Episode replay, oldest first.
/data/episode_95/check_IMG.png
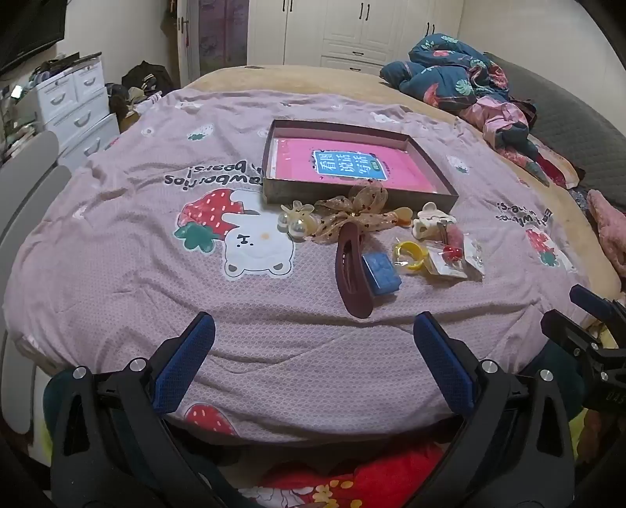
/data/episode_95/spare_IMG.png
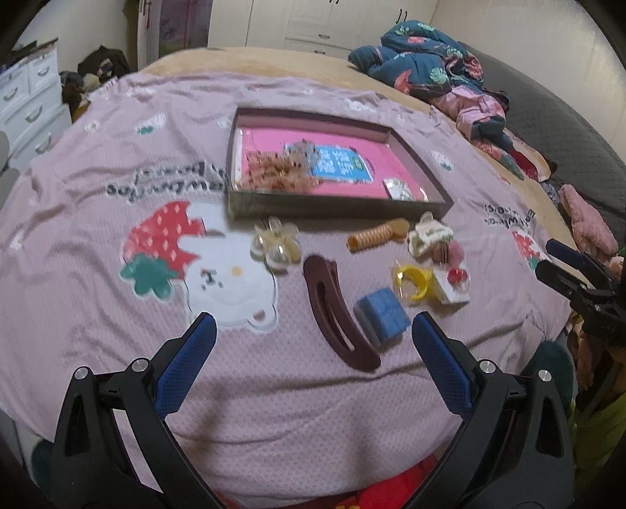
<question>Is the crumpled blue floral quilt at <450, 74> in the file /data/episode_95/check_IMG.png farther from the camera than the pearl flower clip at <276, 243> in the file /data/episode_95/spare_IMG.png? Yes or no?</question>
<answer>yes</answer>
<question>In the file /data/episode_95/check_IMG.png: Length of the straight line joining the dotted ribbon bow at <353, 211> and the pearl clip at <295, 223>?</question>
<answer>around 7.5 cm</answer>
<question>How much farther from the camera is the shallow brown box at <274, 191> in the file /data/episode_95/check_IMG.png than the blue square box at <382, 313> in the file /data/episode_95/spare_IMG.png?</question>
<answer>11.9 cm</answer>
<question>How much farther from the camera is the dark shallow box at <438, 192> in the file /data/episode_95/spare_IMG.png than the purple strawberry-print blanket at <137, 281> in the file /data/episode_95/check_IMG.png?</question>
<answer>12.2 cm</answer>
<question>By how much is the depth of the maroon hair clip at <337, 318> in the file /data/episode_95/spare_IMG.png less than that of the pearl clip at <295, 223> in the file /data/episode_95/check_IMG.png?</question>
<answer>8.6 cm</answer>
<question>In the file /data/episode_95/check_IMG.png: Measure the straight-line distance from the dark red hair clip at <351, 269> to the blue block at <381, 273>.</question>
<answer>around 3.3 cm</answer>
